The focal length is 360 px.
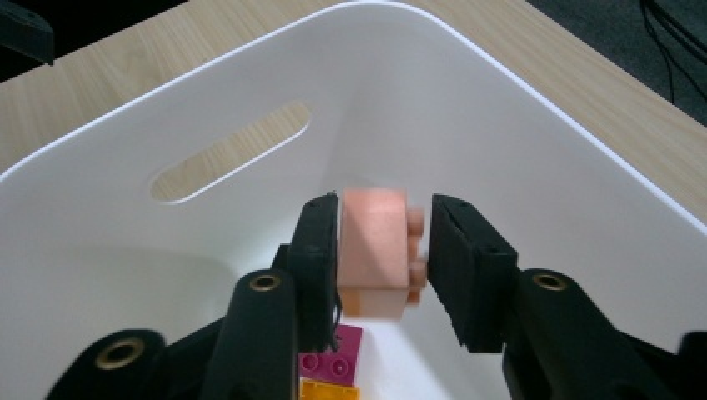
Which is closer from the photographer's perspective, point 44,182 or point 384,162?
point 44,182

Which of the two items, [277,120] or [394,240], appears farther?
[277,120]

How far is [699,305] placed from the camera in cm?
11.1

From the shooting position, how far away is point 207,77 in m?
0.134

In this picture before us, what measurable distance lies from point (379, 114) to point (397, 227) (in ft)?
0.362

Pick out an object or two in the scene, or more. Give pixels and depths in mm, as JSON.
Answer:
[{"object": "white bin", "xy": [584, 167], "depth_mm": 119}, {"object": "magenta brick", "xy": [334, 359], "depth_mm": 196}, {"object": "orange brick", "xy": [376, 250], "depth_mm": 94}]

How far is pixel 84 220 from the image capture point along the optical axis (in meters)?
0.142

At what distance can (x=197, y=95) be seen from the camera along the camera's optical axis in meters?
0.137

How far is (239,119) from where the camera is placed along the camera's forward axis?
15.8 cm

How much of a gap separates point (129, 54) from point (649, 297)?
0.427m

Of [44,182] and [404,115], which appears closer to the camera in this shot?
[44,182]

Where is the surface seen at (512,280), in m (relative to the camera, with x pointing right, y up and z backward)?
(0.032, -0.016, -0.073)

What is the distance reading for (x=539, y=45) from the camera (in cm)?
33.2

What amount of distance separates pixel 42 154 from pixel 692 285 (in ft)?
0.686

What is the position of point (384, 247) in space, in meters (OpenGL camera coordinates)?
(0.008, -0.012, -0.094)

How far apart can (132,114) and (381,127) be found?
4.69 inches

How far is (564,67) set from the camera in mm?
319

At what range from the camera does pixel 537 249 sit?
6.42 inches
